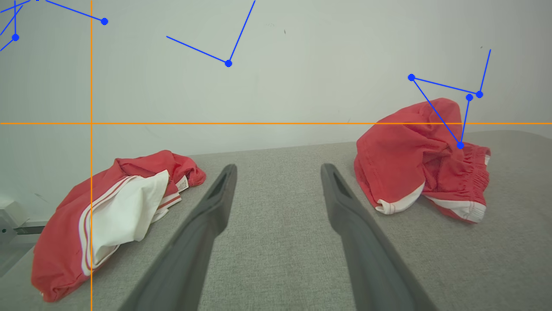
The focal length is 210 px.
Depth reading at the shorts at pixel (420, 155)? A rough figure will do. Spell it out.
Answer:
twenty-six centimetres
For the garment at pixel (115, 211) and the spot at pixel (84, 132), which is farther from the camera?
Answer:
the spot at pixel (84, 132)
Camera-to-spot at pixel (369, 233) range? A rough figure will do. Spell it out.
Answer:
seven centimetres
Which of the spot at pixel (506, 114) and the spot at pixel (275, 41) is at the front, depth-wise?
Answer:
the spot at pixel (275, 41)
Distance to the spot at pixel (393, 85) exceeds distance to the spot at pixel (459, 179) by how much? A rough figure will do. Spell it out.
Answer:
thirty-four centimetres
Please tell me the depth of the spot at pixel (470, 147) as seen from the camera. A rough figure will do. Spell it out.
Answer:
thirty-four centimetres
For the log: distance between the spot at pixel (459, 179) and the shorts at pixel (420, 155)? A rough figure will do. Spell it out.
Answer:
six centimetres
